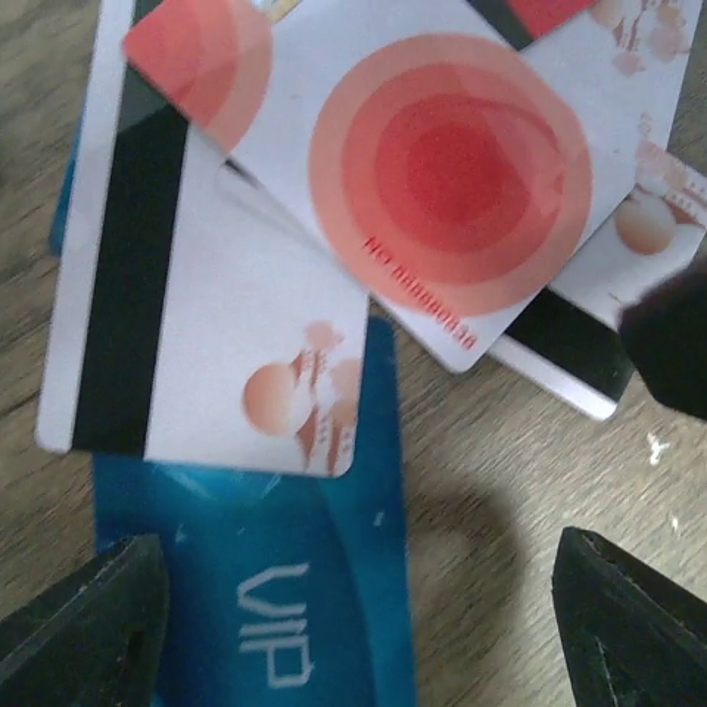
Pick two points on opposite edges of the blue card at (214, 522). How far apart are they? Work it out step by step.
Physical size: about 5.3 cm
Edge pixels: (98, 530), (404, 511)
Size in the image = sqrt((404 - 98)^2 + (530 - 511)^2) = 307 px
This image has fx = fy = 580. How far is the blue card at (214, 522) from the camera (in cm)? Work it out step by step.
Depth = focal length * physical size / size in the image = 580 * 5.3 / 307 = 10.0 cm
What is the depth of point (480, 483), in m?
0.106
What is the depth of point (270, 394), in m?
0.103
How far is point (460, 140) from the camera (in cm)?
10.9
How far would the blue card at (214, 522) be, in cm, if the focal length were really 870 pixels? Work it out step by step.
Depth = focal length * physical size / size in the image = 870 * 5.3 / 307 = 15.0 cm
